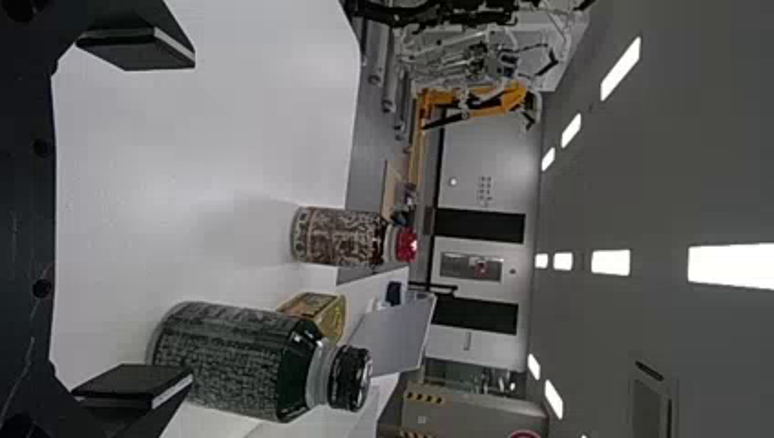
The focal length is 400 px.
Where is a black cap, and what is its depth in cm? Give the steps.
Location: (347, 382)
Opposite edges: (345, 410), (355, 349)
Size in pixels = sqrt((355 - 345)^2 + (410 - 349)^2) = 62 px
Actual size ≈ 3.6 cm
Distance = focal length * actual size / size in pixels = 400 * 3.6 / 62 = 23.2 cm
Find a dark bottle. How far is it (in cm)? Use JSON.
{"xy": [272, 369], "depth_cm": 22.8}
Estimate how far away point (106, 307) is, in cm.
21.7
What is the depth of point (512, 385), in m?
9.852
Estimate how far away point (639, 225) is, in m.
4.188
